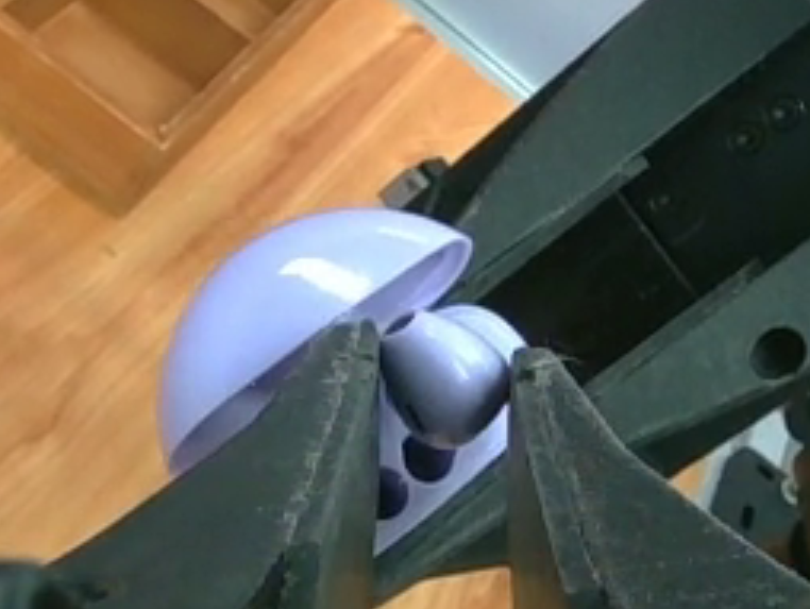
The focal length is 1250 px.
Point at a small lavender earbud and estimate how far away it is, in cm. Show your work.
Location: (441, 374)
Opposite edges: (392, 328), (486, 423)
Size in pixels = √((486 − 392)² + (423 − 328)²) = 134 px
Actual size ≈ 1.6 cm
Distance = focal length × actual size ÷ size in pixels = 1250 × 1.6 ÷ 134 = 14.9 cm
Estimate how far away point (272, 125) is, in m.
0.608
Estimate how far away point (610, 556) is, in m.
0.083
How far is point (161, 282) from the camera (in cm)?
51.8
